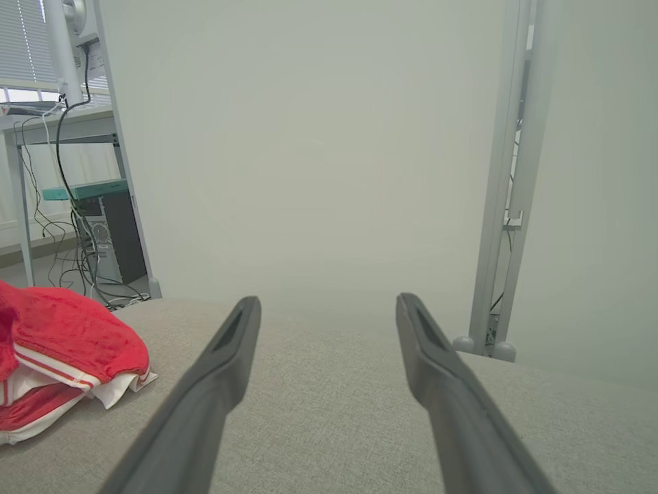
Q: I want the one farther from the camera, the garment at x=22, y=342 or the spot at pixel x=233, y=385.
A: the garment at x=22, y=342
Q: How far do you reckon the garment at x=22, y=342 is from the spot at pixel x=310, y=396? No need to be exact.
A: 26 centimetres
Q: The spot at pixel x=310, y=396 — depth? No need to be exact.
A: 32 centimetres
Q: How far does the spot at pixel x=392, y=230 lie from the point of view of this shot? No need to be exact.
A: 69 centimetres
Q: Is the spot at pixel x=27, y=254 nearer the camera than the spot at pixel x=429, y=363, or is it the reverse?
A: the spot at pixel x=429, y=363
